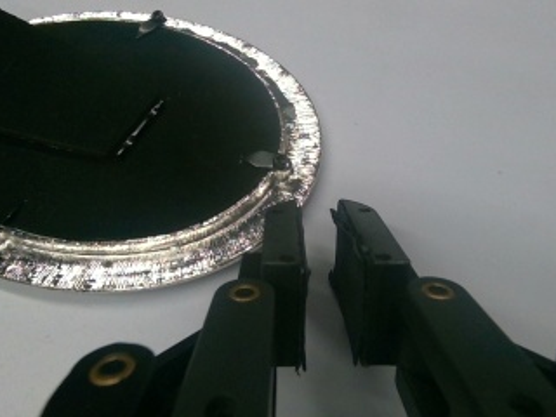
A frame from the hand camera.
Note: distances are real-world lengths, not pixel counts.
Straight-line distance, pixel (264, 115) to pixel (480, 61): ten centimetres.
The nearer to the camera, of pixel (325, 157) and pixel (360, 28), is pixel (325, 157).
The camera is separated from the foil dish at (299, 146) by twelve centimetres.
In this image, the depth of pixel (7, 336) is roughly eleven centimetres.
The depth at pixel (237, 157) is eleven centimetres.
